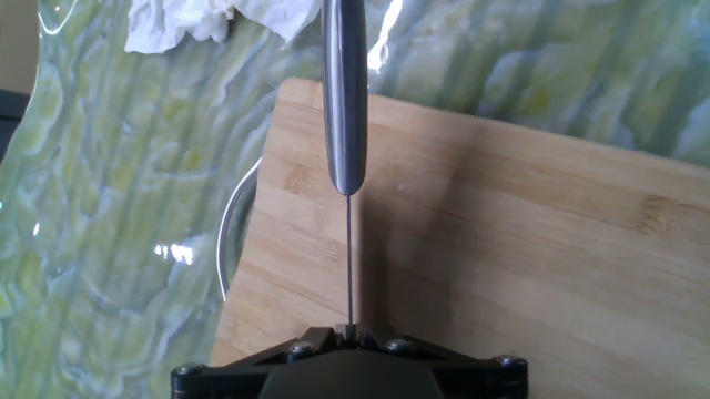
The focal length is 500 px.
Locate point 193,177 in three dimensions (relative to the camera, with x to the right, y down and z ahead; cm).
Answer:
(-13.2, -1.4, 40.2)

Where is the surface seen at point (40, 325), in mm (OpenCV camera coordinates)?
(-313, 129, 496)

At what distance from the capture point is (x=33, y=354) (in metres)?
0.502

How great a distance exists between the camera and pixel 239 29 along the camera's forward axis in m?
0.384

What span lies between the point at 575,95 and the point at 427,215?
10.3 cm

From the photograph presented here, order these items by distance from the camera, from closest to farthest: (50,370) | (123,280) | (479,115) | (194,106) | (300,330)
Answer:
(479,115) < (300,330) < (194,106) < (123,280) < (50,370)

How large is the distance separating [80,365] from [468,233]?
39.2 centimetres

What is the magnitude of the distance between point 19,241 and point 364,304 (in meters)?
0.405

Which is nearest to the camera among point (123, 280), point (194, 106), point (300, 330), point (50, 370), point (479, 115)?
point (479, 115)

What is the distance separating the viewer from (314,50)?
351 mm

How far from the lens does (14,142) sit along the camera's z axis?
51.8 cm

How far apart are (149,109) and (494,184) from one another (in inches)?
11.90

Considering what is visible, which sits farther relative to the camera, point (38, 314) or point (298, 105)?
point (38, 314)

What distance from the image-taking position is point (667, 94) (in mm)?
251

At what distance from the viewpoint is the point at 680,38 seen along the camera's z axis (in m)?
0.249

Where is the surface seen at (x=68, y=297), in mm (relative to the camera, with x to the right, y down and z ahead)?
(-273, 97, 474)

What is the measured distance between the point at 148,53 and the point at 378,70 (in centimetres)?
22.0

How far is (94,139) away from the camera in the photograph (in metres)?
0.458

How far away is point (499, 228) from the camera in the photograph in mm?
272

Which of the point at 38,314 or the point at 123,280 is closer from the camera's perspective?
the point at 123,280

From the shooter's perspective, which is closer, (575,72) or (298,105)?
(575,72)

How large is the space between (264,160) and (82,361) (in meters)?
0.285

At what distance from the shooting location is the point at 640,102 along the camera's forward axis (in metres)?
0.256
